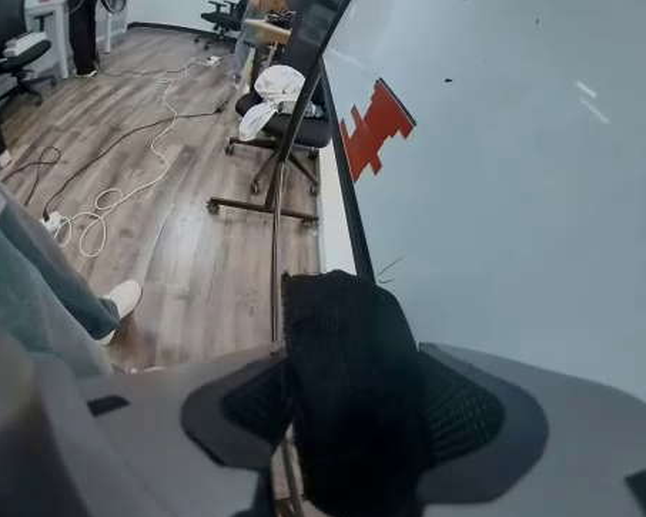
camera range to the eraser at (341, 325) - 0.102 m
point-to-point distance the eraser at (341, 325)–the point at (548, 188) - 0.108 m
the point at (548, 321) camera range - 0.052 m
direct distance the point at (360, 178)–the point at (548, 321) - 0.183 m
more distant: the point at (367, 257) or the point at (264, 91) - The point at (264, 91)
farther object (the point at (548, 188) | the point at (360, 178)) - The point at (360, 178)
nearer item, the point at (432, 177) vs the point at (255, 116) - The point at (432, 177)
the point at (264, 91) distance from the point at (255, 116) - 0.133 m
